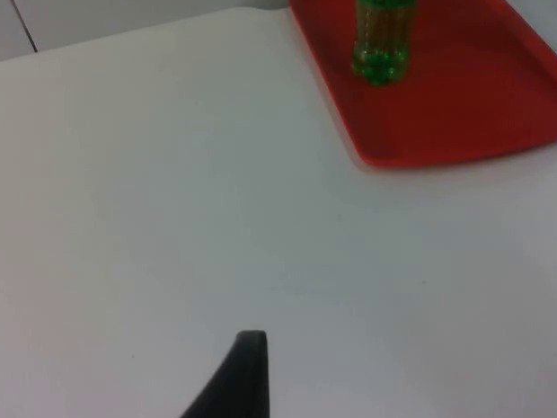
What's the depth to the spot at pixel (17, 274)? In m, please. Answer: 0.485 m
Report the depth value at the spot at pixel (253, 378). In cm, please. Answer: 9.3 cm
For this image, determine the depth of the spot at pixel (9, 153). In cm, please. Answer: 58.8 cm
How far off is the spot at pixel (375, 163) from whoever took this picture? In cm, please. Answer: 53.2 cm
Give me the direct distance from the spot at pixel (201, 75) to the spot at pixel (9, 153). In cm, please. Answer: 22.8 cm
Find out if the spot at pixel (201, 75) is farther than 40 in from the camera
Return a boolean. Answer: False
